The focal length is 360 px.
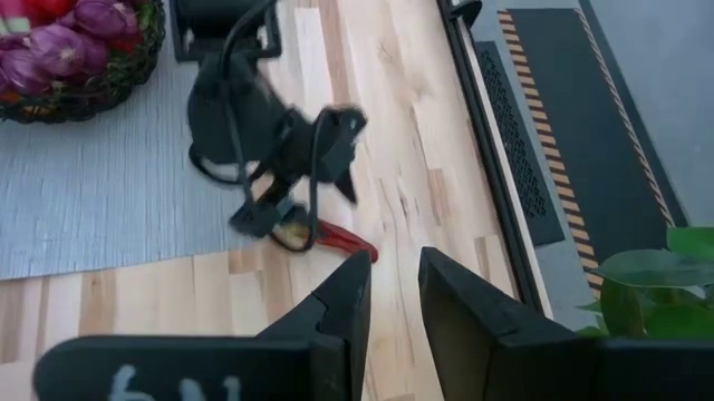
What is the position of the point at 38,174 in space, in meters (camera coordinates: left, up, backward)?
(0.431, 0.038, -0.476)

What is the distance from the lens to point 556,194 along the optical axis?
1533mm

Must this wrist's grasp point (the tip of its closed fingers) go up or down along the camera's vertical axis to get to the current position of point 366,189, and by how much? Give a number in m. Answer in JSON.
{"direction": "up", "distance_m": 0.038}

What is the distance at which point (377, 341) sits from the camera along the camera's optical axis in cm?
47.9

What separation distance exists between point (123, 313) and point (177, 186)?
0.175 meters

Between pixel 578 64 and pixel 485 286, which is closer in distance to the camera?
pixel 485 286

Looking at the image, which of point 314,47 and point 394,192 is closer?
point 394,192

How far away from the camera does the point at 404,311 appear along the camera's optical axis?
49.7cm

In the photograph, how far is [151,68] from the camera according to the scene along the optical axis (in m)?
0.523

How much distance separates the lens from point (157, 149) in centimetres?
51.3

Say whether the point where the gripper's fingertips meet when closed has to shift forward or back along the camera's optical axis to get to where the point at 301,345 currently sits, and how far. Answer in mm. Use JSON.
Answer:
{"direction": "back", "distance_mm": 68}

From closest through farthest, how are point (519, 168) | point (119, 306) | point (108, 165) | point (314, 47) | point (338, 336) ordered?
point (338, 336) < point (119, 306) < point (108, 165) < point (314, 47) < point (519, 168)

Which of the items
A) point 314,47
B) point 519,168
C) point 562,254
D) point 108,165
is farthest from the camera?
point 562,254

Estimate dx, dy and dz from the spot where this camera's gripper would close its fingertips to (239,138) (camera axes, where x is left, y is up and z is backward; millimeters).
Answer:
(102, 67, -162)

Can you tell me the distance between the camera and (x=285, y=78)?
58.1 centimetres

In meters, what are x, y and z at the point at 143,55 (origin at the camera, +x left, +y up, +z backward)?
(0.288, 0.196, -0.473)

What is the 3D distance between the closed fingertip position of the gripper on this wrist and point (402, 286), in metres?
0.413

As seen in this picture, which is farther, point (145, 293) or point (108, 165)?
point (108, 165)

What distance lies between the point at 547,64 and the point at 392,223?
167.0 cm

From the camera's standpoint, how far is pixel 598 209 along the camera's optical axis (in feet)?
5.062

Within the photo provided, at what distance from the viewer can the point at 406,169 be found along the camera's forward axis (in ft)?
1.851

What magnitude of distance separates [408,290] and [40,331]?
456 mm

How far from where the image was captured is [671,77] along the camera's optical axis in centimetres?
188.5

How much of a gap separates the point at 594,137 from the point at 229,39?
185.4cm

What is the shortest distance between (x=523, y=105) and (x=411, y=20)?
1201 mm

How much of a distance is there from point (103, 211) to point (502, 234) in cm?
56.9

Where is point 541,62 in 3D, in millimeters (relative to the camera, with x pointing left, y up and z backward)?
(-890, 688, -1758)
